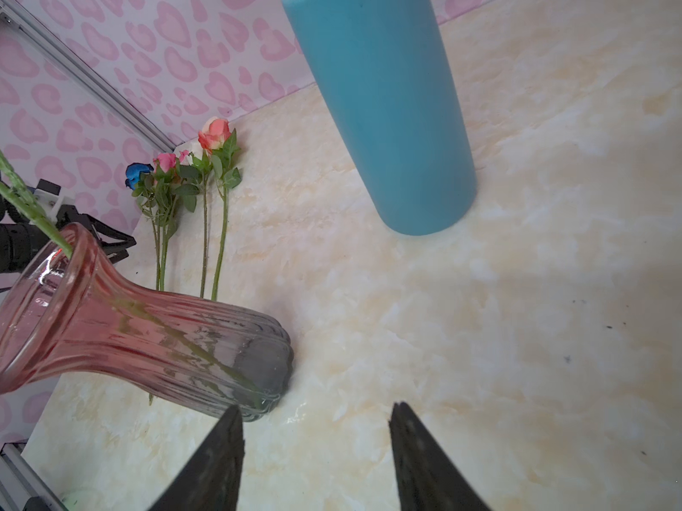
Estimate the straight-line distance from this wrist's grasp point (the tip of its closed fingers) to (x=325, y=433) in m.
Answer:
0.19

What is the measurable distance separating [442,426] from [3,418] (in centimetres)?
81.8

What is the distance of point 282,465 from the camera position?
0.26 metres

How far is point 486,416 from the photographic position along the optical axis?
0.22 metres

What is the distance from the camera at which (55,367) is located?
139 millimetres

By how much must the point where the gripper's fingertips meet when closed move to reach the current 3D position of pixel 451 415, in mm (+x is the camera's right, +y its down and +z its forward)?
(92, 63, 132)

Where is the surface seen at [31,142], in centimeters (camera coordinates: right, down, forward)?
(-66.9, -23.0, 55.7)

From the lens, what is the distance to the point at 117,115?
0.69m

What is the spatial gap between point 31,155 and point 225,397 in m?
0.72

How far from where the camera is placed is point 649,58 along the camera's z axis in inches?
11.12

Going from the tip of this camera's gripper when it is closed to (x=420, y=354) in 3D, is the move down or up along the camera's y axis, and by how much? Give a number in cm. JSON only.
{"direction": "down", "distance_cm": 2.9}

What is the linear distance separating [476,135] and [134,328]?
363 mm

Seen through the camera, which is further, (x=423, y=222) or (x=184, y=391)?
(x=423, y=222)

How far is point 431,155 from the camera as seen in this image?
22.3 cm

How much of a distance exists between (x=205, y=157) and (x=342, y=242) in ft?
1.30

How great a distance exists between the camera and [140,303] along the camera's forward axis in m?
0.19

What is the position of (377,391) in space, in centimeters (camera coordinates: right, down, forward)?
(3.1, 11.2, 25.5)

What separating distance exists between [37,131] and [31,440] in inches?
23.13

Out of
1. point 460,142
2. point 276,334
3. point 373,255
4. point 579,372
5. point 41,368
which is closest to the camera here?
point 41,368

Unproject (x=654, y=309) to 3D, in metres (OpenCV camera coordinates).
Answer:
(0.202, 0.033, 0.206)

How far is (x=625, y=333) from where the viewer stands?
0.21m

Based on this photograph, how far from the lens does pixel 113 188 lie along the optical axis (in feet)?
2.26

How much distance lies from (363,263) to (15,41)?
852 mm

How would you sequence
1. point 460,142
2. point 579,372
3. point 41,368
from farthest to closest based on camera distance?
1. point 460,142
2. point 579,372
3. point 41,368

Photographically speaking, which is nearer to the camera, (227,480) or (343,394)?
(227,480)

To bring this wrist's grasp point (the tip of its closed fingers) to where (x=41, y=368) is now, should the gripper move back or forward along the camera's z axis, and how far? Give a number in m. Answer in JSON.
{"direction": "forward", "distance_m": 0.038}

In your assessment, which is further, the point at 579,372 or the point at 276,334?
the point at 276,334
